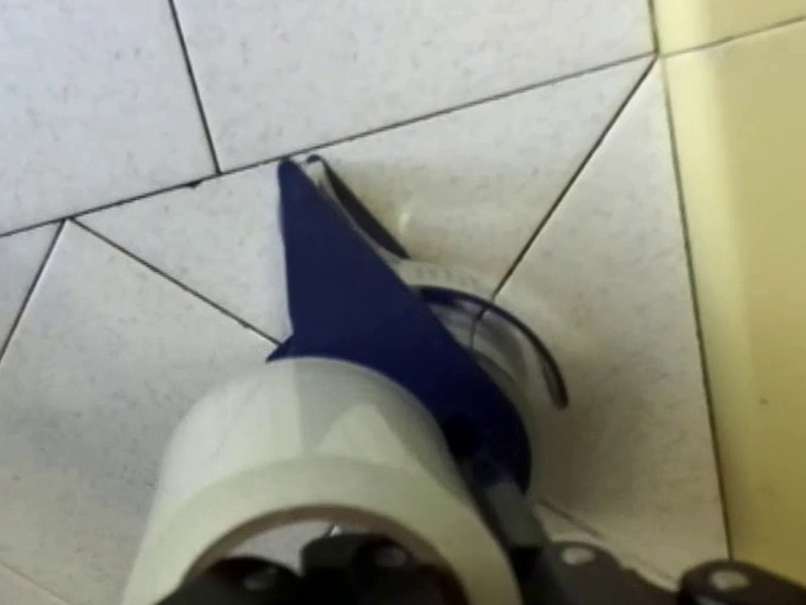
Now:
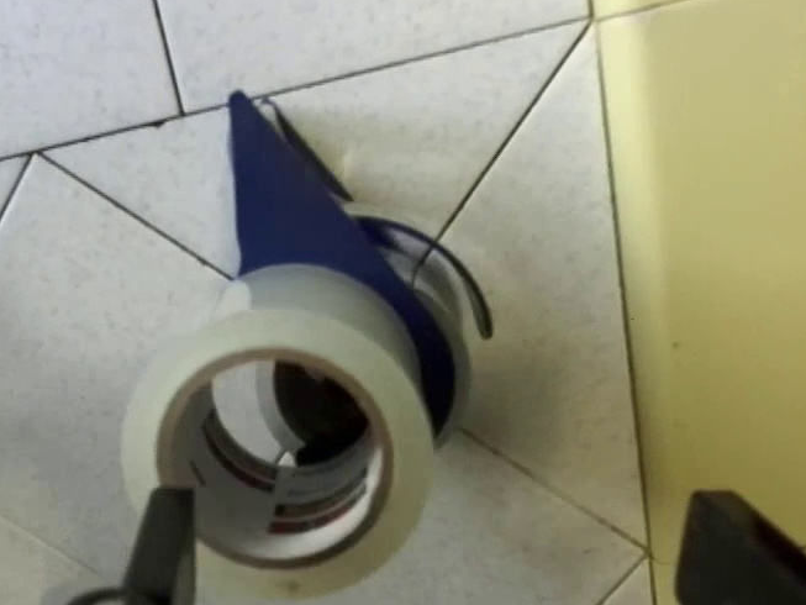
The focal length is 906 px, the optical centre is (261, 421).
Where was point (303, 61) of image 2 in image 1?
[344, 112]
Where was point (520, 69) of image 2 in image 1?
[579, 111]
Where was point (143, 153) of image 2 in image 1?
[179, 215]
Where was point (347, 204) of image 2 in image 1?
[401, 263]
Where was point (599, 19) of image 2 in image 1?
[665, 54]
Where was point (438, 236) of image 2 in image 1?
[496, 292]
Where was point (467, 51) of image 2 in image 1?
[521, 94]
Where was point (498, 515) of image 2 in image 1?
hidden
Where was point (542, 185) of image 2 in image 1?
[607, 234]
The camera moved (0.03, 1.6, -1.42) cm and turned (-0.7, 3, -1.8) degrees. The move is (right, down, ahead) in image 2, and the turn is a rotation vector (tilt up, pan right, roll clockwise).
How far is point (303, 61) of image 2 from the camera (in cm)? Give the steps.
Match in image 1: (344, 112)
Lens distortion: small
Corrected for the turn = (344, 112) rotated by (0.7, -3, 1.8) degrees = (306, 103)
Parallax in y = 103 - 61 = 42 px
Pixels from centre = 103 - 421 = -318 px
Depth = (focal length * move down - pixels from centre * move ahead) / parallax = (906 * 1.6 - (-318) * (-1.42)) / 42 = (1449.6 - 451.56) / 42 = 998.04 / 42 = 23.8 cm
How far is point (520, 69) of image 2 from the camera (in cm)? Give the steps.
Match in image 1: (579, 111)
Lens distortion: small
Corrected for the turn = (579, 111) rotated by (0.7, -3, 1.8) degrees = (537, 113)
Parallax in y = 113 - 69 = 44 px
Pixels from centre = 113 - 421 = -308 px
Depth = (focal length * move down - pixels from centre * move ahead) / parallax = (906 * 1.6 - (-308) * (-1.42)) / 44 = (1449.6 - 437.36) / 44 = 1012.24 / 44 = 23.0 cm
